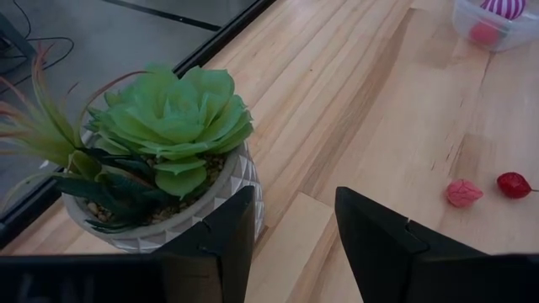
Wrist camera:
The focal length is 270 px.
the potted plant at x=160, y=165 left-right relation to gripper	left
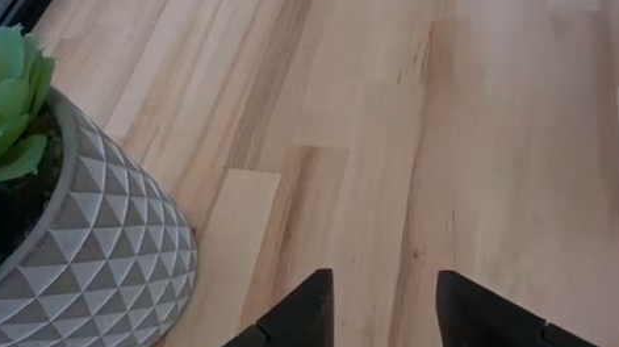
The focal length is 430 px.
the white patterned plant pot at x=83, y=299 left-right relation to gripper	left
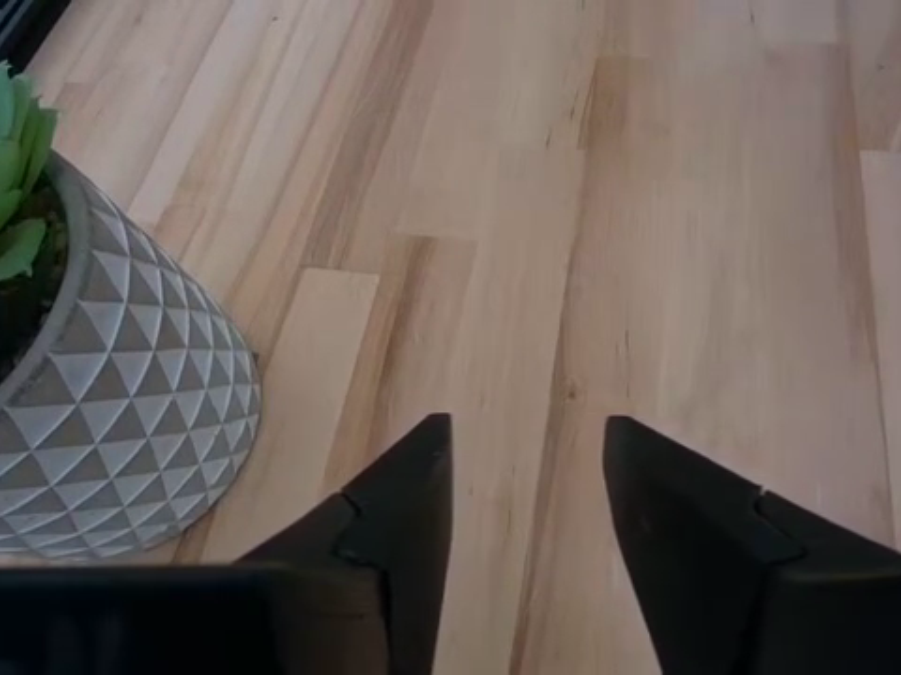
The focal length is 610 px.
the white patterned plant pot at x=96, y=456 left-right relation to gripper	left
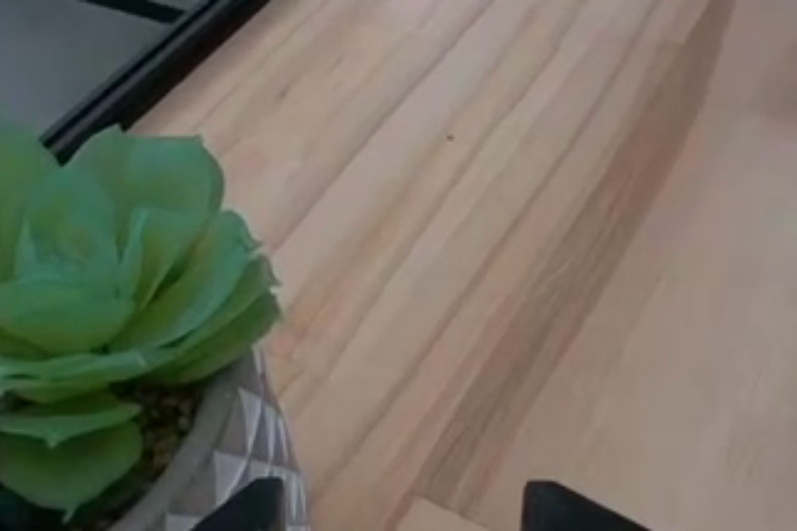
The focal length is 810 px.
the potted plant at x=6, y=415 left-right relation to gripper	left
